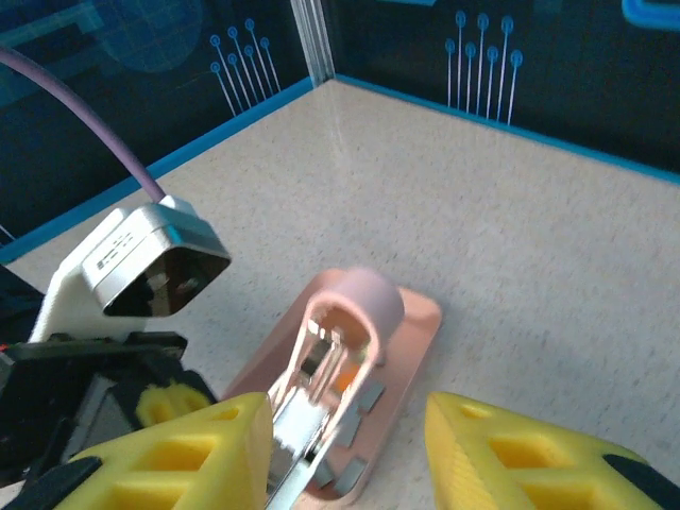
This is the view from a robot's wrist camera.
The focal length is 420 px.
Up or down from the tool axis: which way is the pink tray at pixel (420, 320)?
down
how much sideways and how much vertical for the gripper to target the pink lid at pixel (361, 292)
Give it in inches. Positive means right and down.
+0.1, -0.7
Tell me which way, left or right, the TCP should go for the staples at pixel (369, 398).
right
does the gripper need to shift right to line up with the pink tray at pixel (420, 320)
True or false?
true
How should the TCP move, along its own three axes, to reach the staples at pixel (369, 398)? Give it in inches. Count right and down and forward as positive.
+0.8, +7.3, +7.6
